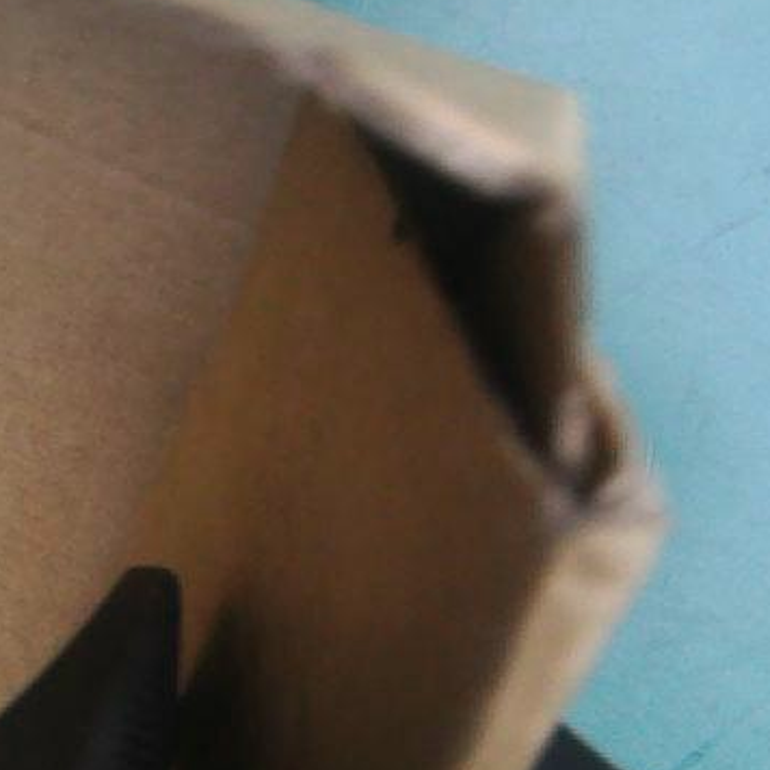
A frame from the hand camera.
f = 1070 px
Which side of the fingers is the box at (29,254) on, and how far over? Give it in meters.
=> Roughly 0.043 m to the left.
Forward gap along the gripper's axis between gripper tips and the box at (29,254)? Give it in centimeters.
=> Approximately 8.0 cm.
